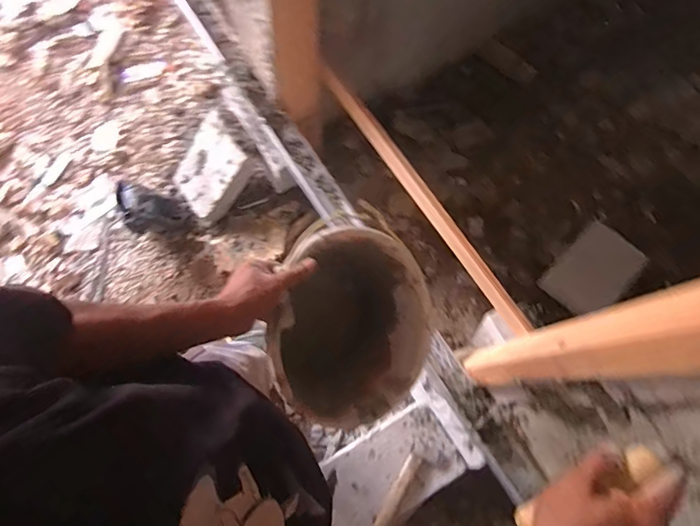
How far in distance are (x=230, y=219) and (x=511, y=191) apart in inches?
36.52

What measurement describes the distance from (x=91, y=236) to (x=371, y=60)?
3.348 ft

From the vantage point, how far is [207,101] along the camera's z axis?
1565 mm

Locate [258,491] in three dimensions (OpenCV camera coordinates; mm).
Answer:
(-80, 199, 402)

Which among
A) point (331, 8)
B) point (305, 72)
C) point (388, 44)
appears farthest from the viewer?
point (388, 44)

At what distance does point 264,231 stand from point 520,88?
0.986m

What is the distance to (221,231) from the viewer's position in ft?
4.814

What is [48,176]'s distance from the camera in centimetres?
148.3

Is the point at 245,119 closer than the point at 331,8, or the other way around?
the point at 331,8

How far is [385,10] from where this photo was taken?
1.211m

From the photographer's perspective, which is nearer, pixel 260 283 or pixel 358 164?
pixel 260 283

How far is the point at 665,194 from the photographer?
1.558 m

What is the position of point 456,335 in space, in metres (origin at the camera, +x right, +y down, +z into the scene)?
(0.320, 0.219, 1.403)

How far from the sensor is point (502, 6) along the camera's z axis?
150.7 centimetres

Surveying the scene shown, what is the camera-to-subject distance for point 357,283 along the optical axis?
95.1 centimetres

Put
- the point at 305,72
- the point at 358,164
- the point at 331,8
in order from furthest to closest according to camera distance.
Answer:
the point at 358,164 → the point at 305,72 → the point at 331,8

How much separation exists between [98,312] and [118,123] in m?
1.346

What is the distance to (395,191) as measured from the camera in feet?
4.958

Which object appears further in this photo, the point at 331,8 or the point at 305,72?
the point at 305,72

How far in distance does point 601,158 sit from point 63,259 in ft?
5.742

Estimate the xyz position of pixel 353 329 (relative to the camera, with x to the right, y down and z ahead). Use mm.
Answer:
(6, 134, 931)

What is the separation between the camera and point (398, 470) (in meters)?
1.161

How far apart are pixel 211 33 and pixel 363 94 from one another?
46.8 centimetres
